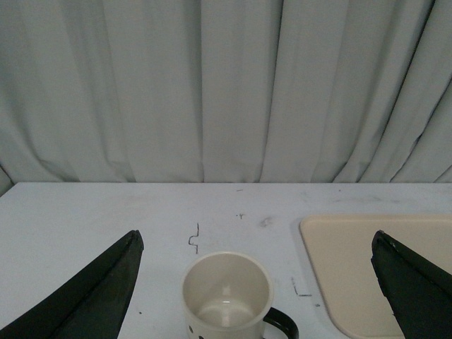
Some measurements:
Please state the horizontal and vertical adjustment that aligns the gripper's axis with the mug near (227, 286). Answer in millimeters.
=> 7 millimeters left, 227 millimeters down
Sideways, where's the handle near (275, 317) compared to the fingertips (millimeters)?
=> 40 millimeters right
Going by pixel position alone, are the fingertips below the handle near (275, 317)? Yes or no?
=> no
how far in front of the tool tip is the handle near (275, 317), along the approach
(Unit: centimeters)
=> 8.7 centimeters
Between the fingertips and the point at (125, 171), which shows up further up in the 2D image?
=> the point at (125, 171)
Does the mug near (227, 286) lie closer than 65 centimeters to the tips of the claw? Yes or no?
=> yes
